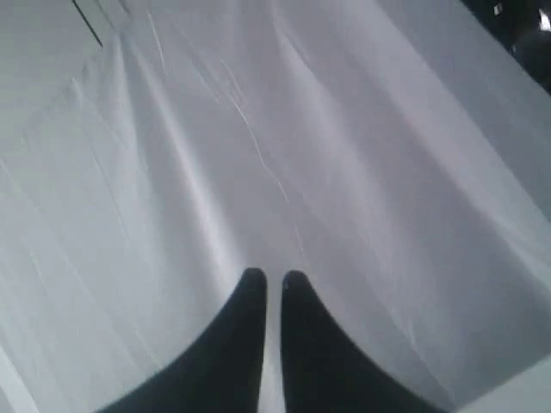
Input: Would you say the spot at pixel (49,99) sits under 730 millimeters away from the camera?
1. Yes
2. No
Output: 2
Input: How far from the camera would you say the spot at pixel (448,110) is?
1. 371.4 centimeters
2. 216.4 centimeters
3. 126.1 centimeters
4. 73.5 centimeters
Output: 4
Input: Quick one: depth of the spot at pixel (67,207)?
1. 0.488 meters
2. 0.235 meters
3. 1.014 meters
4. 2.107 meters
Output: 3
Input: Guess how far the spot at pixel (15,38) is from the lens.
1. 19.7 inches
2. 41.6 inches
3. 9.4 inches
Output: 2
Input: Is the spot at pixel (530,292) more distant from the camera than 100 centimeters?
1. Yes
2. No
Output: 2
